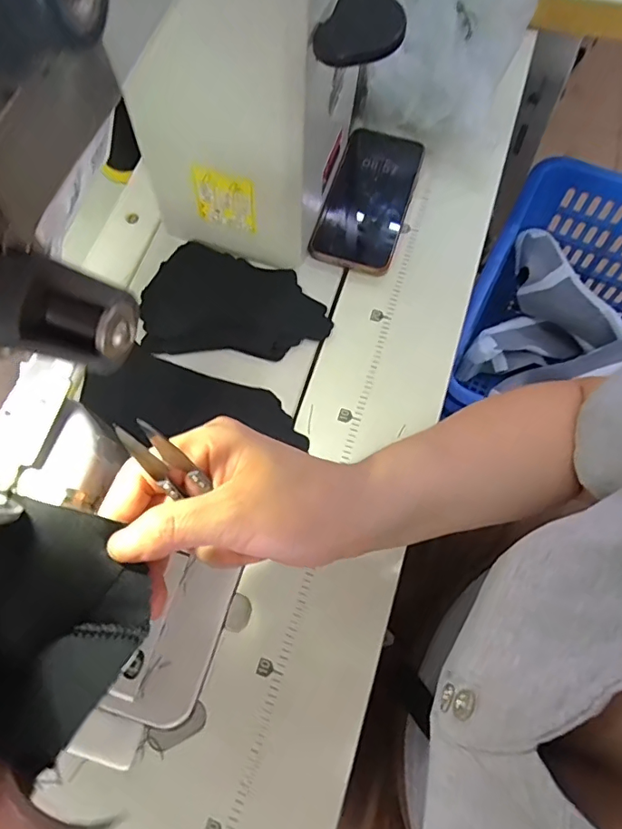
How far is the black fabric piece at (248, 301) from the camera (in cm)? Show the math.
Opposite edges: (140, 297), (327, 308)
True size ≈ 16.3 cm
Apparent size = √((327 − 140)² + (308 − 297)²) = 187 px
Focal length ≈ 510 px
Depth = focal length × true size / apparent size = 510 × 16.3 / 187 = 44.5 cm
